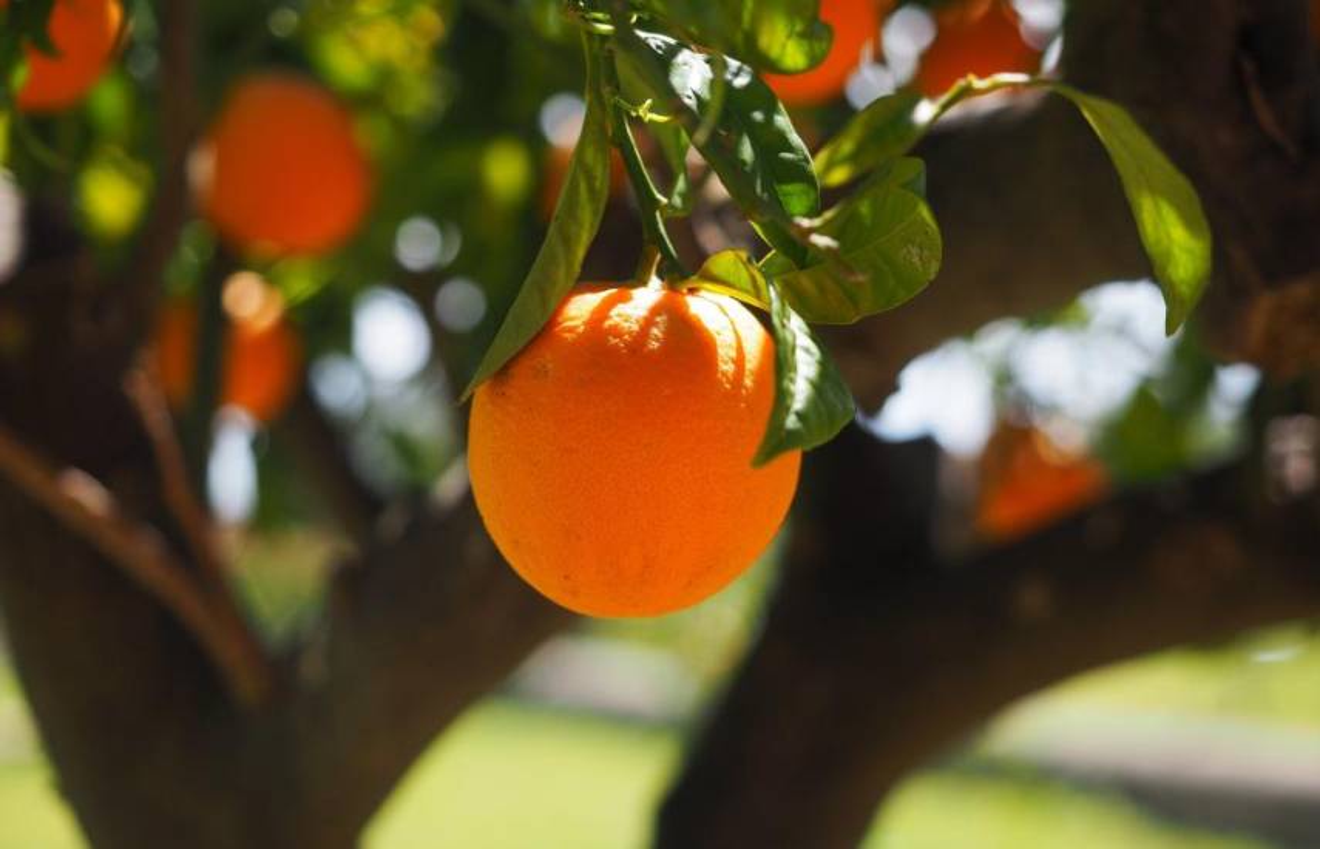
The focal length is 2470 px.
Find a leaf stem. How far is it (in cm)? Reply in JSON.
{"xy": [643, 184], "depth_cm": 54.1}
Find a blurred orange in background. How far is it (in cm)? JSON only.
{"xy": [283, 169], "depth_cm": 103.7}
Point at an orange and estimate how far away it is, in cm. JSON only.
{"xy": [632, 451], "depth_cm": 52.6}
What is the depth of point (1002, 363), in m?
1.419
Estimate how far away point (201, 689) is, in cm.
99.1
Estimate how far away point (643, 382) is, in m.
0.529
